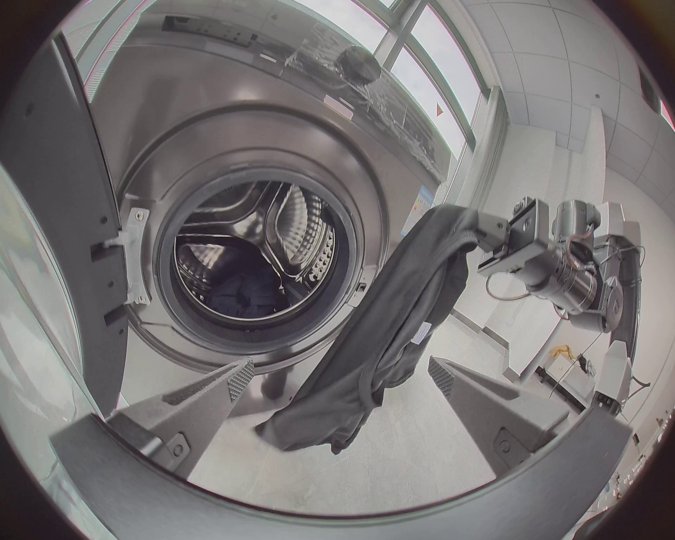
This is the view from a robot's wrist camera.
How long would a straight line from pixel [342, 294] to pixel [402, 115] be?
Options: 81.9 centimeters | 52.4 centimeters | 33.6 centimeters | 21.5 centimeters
33.6 centimeters

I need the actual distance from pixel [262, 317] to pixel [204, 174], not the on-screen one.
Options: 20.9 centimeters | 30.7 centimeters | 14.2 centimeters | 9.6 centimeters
30.7 centimeters

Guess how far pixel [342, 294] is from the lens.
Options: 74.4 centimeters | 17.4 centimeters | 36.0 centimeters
36.0 centimeters

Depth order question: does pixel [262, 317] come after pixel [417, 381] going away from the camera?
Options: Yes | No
No

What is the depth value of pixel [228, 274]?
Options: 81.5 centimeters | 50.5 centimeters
50.5 centimeters

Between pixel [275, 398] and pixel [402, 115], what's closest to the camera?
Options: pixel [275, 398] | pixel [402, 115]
pixel [402, 115]

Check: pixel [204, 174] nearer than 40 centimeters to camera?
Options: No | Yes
Yes

